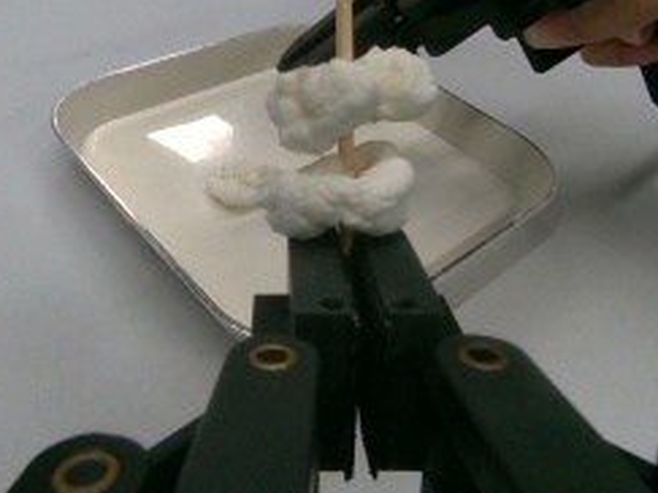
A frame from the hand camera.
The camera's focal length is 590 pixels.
How far off is the tray at (x=112, y=109) from whoever took this picture?
A) 232 millimetres B) 62 millimetres C) 120 millimetres D) 32 millimetres
A)

Checking: how far is the surface at (x=375, y=423) from the tray at (x=112, y=109)?
A) 1644 millimetres B) 810 millimetres C) 196 millimetres D) 399 millimetres
C)

How far does the camera sit from the surface at (x=510, y=377)?
A) 94 millimetres B) 66 millimetres C) 134 millimetres D) 191 millimetres
B)

How far from the camera would you say the surface at (x=542, y=144) is?
A) 275 millimetres B) 185 millimetres
A)

Not the pixel distance, the real one: how far is the surface at (x=431, y=348) from the surface at (x=578, y=207)?
A) 136 millimetres B) 96 millimetres C) 193 millimetres D) 68 millimetres
C)

camera to the surface at (x=431, y=348) distance pls
A) 120 millimetres B) 76 millimetres
B)

